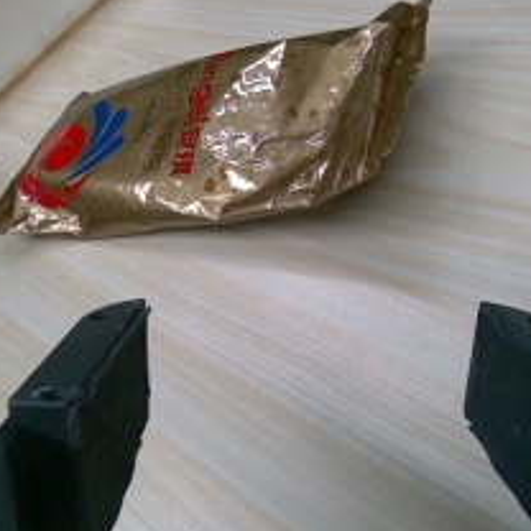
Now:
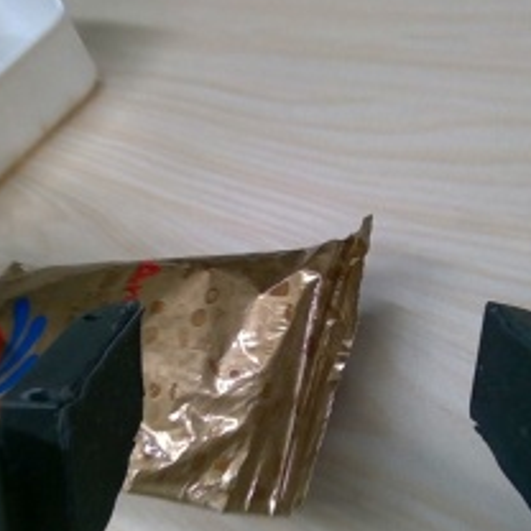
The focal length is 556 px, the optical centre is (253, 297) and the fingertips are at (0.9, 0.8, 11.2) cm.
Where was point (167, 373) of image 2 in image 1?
[249, 129]
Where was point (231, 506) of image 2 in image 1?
[317, 203]
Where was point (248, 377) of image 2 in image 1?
[326, 111]
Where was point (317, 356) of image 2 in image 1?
[390, 81]
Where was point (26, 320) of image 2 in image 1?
[108, 115]
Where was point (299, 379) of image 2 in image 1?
[377, 91]
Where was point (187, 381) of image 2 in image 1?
[269, 128]
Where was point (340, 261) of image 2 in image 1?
[404, 20]
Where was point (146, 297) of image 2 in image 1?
[225, 73]
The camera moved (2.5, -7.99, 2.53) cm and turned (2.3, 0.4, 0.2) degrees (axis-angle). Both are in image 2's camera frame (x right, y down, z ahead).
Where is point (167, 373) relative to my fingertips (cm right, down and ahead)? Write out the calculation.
In image 1: (249, 129)
Lens distortion: small
With the camera's turn undone = (249, 129) rotated by (-2.3, -0.4, -0.2) degrees = (245, 153)
Parallax in y = 153 - 373 = -220 px
Pixels from centre = 153 - 297 = -144 px
Depth = (focal length * move down - pixels from centre * move ahead) / parallax = (556 * (-7.99) - (-144) * 2.53) / (-220) = (-4442.44 - (-364.32)) / (-220) = -4078.12 / (-220) = 18.5 cm
Right of the camera = (x - centre x) * depth / focal length = (167 - 253) * 18.5 / 556 = -2.9 cm
Down from the camera = (y - centre y) * depth / focal length = (373 - 297) * 18.5 / 556 = 2.5 cm
From the fingertips = (right, down, depth) - fingertips = (-2.9, 2.5, 18.5) - (0.9, 0.8, 11.2) = (-3.8, 1.7, 7.3) cm
If I closed now, would that point be between the fingertips? no
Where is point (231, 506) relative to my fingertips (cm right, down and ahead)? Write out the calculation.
In image 1: (317, 203)
Lens distortion: small
With the camera's turn undone = (317, 203) rotated by (-2.3, -0.4, -0.2) degrees = (312, 226)
Parallax in y = 226 - 506 = -280 px
Pixels from centre = 226 - 297 = -71 px
Depth = (focal length * move down - pixels from centre * move ahead) / parallax = (556 * (-7.99) - (-71) * 2.53) / (-280) = (-4442.44 - (-179.63)) / (-280) = -4262.81 / (-280) = 15.2 cm
Right of the camera = (x - centre x) * depth / focal length = (231 - 253) * 15.2 / 556 = -0.6 cm
Down from the camera = (y - centre y) * depth / focal length = (506 - 297) * 15.2 / 556 = 5.7 cm
From the fingertips = (right, down, depth) - fingertips = (-0.6, 5.7, 15.2) - (0.9, 0.8, 11.2) = (-1.5, 4.9, 4.0) cm
If I closed now, would that point be between the fingertips? no
